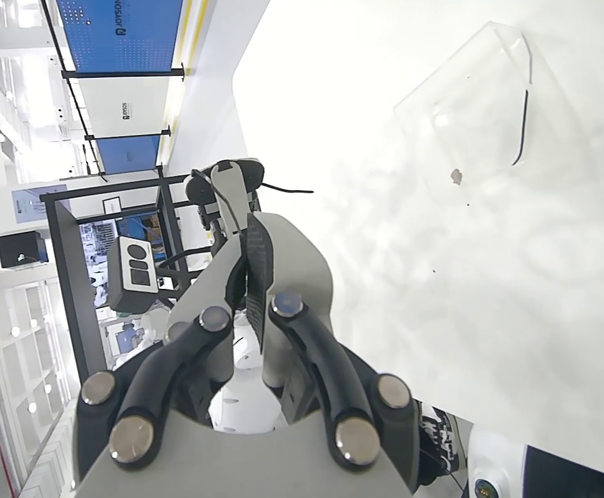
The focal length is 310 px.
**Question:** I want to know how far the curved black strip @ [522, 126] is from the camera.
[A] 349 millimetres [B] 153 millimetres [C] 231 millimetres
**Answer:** C

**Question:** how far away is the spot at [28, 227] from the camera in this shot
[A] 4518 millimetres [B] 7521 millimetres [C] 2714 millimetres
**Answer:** C

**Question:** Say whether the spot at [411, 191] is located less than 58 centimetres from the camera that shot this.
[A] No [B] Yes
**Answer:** B

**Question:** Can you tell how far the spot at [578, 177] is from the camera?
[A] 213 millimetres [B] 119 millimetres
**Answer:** A

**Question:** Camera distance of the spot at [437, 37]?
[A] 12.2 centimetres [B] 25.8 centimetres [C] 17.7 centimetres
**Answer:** B

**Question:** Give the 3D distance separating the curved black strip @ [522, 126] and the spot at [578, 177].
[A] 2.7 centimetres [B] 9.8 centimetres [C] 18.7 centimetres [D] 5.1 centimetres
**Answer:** D

